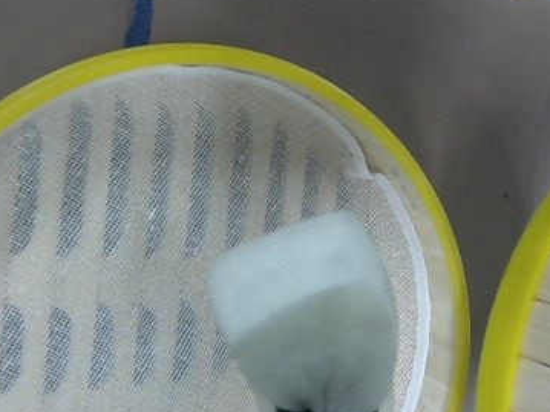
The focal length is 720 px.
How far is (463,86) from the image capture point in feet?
1.211

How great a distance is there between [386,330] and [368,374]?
11 millimetres

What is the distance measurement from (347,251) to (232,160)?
130mm

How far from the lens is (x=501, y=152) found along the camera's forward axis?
0.384m

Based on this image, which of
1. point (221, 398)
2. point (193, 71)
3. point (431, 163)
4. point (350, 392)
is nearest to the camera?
point (350, 392)

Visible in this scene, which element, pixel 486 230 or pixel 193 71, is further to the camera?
pixel 486 230

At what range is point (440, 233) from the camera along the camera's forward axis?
30.1 cm

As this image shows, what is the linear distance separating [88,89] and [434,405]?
193mm

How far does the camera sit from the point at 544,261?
257 millimetres

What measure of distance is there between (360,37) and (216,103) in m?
0.101

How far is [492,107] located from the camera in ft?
1.239

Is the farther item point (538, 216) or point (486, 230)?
point (486, 230)

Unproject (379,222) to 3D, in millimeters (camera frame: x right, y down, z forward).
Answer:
(44, 7, 304)

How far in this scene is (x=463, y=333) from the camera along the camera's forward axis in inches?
12.11

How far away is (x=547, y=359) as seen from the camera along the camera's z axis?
24.6 centimetres

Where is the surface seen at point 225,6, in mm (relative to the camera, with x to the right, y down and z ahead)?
(-22, -88, 315)

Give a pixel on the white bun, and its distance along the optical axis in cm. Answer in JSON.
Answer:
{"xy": [304, 294], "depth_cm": 16.0}

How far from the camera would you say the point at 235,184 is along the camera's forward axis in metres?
0.290
